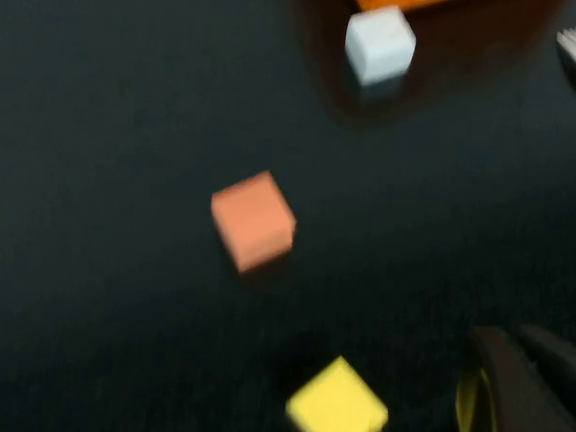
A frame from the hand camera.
What's the 3D distance the spot at column 525, row 318 to the spot at column 373, row 267? Give it in meters.
0.10
Give me the range from the camera to the spot at column 562, row 2. Give it in meters.
0.45
how far between the spot at column 562, row 2 and the spot at column 208, row 125
Give it in meters.
0.29
Would you say the spot at column 28, row 362 sits under 0.5 m away from the camera? (yes/no)
yes
